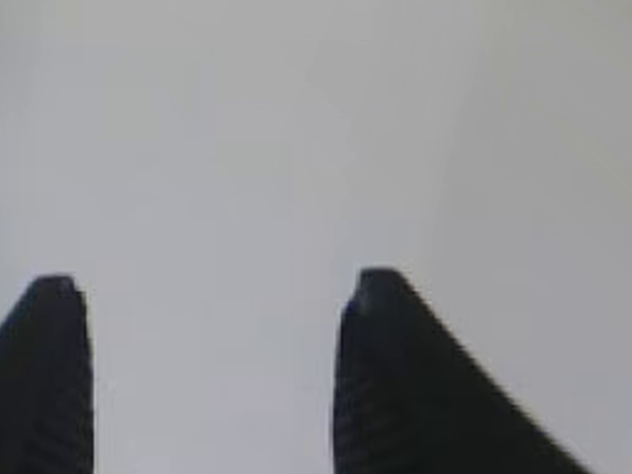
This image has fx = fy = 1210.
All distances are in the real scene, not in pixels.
Operator: What distance separates the point at column 122, row 295 from the point at column 102, row 102? Roughly is fine. Reply in plain English.
Robot: Roughly 2 in in a straight line.
Operator: Estimate the camera's range to the point at column 102, row 102. Roughly is fine. Reply in plain English.
Robot: About 14 in.
Operator: Taking depth into account, what's the distance between the point at column 267, row 230 and the point at column 16, row 50? Roughly is fine. Reply in plain English.
Robot: Looks like 4 in.
